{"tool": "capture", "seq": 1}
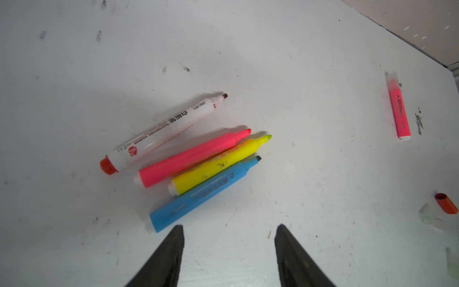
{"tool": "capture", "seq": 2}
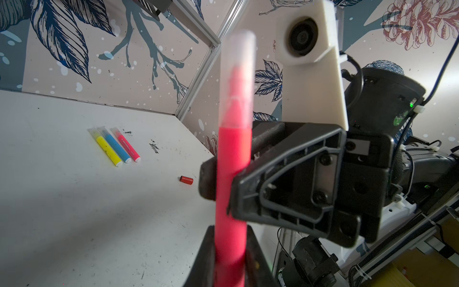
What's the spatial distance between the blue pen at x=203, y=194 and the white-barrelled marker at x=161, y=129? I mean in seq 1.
6.5 cm

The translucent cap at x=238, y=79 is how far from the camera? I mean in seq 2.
6.5 cm

